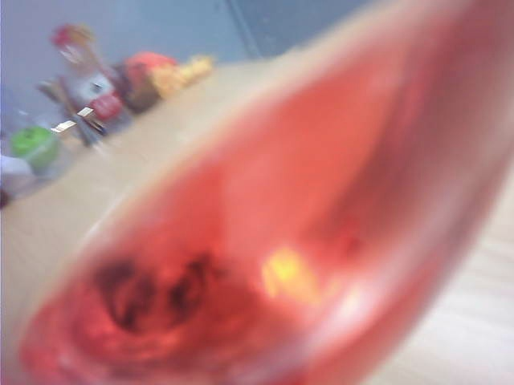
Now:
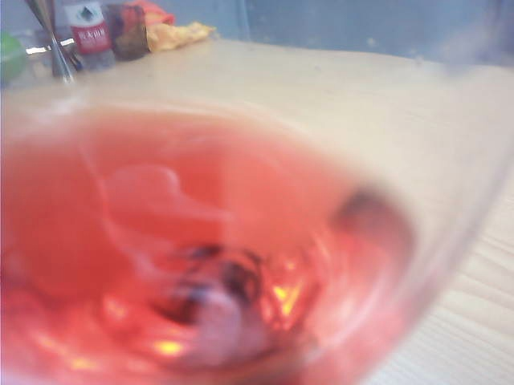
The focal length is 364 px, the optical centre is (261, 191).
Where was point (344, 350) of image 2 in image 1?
[376, 371]
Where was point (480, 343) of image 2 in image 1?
[499, 339]
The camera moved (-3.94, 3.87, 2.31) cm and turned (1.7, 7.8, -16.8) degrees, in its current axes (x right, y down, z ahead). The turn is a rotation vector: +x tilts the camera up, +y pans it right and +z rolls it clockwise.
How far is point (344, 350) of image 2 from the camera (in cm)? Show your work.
Same point in image 1: (376, 371)
Lens distortion: small
With the camera's turn undone = (376, 371) rotated by (-1.7, -7.8, 16.8) degrees = (268, 399)
Disparity in x = 268 − 344 = -76 px
Pixels from centre = 268 − 261 = 7 px
Depth = (focal length × move right − pixels from centre × move ahead) ÷ disparity = (364 × (-3.94) − 7 × 2.31) ÷ (-76) = (-1434.16 − 16.17) ÷ (-76) = -1450.33 ÷ (-76) = 19.1 cm
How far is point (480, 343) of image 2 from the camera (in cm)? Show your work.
Same point in image 1: (499, 339)
Lens distortion: small
With the camera's turn undone = (499, 339) rotated by (-1.7, -7.8, 16.8) degrees = (387, 394)
Disparity in x = 387 − 480 = -93 px
Pixels from centre = 387 − 261 = 126 px
Depth = (focal length × move right − pixels from centre × move ahead) ÷ disparity = (364 × (-3.94) − 126 × 2.31) ÷ (-93) = (-1434.16 − 291.06) ÷ (-93) = -1725.22 ÷ (-93) = 18.6 cm
